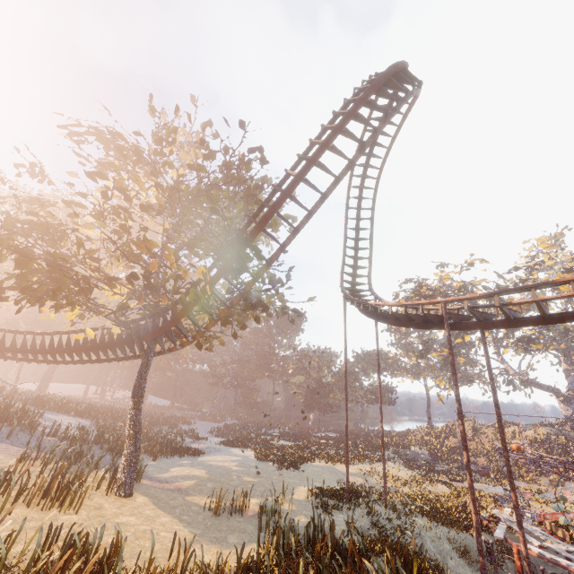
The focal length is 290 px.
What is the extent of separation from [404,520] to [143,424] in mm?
33841

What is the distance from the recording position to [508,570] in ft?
38.7

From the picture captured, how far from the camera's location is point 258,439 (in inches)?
1439

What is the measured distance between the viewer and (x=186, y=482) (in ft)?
55.9

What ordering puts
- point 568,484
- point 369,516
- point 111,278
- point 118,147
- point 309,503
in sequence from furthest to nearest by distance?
point 568,484 > point 309,503 > point 369,516 > point 118,147 > point 111,278

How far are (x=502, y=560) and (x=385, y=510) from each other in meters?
4.85

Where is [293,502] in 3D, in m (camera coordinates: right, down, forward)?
(0.35, 11.38, 15.14)

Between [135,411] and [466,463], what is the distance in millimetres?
14085

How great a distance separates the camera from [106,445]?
68.0 feet

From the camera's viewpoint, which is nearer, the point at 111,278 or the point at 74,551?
the point at 74,551

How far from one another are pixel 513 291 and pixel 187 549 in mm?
12255

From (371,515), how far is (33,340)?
2390 centimetres

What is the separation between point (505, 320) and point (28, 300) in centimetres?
1712

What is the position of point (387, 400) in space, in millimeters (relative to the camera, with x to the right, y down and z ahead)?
(23280, 26412, 66812)

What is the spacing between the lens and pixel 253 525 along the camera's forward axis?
12.2 metres

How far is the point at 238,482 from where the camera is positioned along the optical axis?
17.8 metres

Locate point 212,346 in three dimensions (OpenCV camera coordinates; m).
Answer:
(-5.70, 4.54, 21.83)

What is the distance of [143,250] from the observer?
10531 mm

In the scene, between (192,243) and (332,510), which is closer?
(192,243)

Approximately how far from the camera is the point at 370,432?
55.5 metres

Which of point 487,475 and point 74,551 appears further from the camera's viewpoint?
point 487,475

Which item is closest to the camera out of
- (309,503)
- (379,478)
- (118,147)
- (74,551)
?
(74,551)

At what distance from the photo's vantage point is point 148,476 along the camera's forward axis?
1683 centimetres
